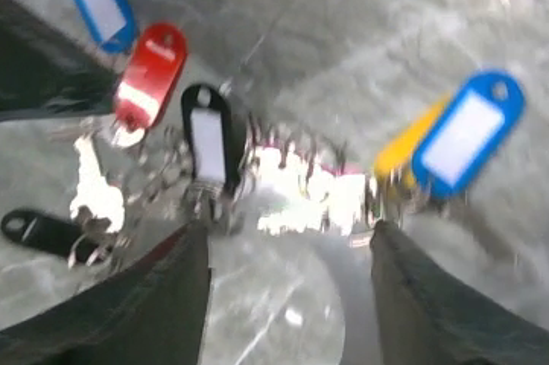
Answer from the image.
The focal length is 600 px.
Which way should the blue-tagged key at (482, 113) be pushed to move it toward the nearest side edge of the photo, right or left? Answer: Right
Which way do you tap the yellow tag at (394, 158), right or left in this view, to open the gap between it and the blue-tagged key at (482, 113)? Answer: Left
